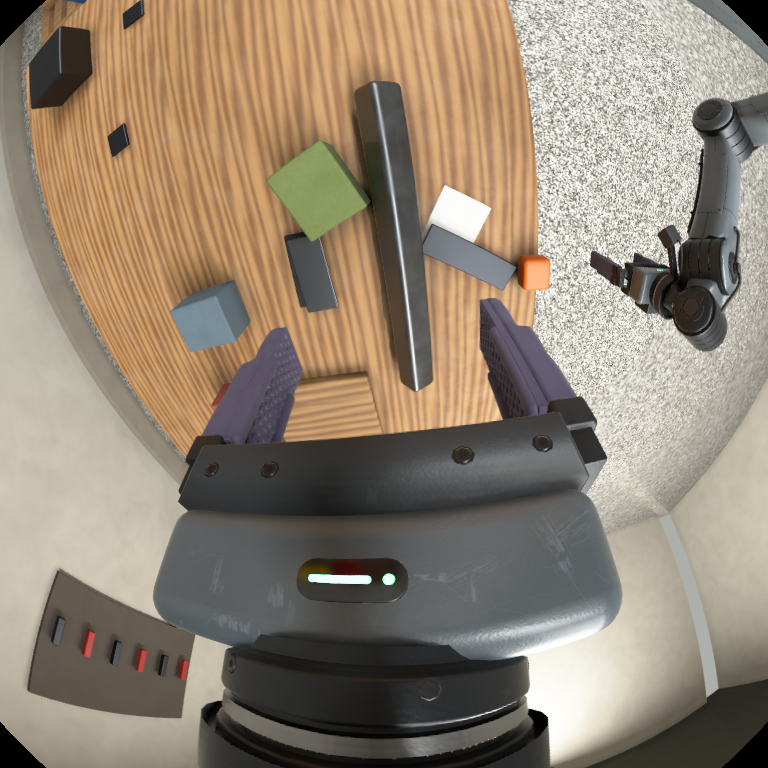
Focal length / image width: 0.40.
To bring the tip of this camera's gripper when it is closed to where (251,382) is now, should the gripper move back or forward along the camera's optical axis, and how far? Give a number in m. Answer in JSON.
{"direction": "back", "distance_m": 0.038}

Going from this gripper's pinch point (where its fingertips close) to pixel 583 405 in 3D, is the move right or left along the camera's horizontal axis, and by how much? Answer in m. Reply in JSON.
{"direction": "right", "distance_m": 0.056}

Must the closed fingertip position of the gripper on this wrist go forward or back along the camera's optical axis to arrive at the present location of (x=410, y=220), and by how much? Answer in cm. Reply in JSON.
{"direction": "forward", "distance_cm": 22.2}

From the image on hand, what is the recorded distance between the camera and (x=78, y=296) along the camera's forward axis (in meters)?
1.294

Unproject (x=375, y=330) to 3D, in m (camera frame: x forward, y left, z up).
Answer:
(0.545, 0.015, 0.096)

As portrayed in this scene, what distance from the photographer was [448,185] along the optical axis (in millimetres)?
382

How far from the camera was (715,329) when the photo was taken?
0.683 feet

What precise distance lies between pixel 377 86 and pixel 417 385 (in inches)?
18.44

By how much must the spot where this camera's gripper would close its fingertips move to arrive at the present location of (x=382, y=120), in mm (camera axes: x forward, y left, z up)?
(126, 2, 295)

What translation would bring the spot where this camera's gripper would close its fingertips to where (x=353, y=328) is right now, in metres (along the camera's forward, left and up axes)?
(0.392, 0.055, 0.075)

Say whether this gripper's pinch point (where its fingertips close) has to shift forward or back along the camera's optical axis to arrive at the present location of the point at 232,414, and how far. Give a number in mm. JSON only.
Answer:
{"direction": "back", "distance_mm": 52}

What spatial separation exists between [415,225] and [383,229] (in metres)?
0.044

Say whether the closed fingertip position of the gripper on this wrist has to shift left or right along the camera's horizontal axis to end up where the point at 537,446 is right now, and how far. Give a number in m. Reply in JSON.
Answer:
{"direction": "right", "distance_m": 0.032}

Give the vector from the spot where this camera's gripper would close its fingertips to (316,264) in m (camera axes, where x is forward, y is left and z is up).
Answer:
(0.299, 0.106, 0.163)

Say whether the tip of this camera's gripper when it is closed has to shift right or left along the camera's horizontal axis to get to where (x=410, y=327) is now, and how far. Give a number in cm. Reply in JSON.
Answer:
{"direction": "right", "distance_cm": 4.0}

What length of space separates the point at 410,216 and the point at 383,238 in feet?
0.165

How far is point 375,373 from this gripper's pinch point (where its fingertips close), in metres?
0.455

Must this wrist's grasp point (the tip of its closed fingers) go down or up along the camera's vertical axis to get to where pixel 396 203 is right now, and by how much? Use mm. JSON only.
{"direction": "up", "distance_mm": 208}

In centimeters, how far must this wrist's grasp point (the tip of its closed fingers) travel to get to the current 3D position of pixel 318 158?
30.5

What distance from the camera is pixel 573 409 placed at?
2.92 inches
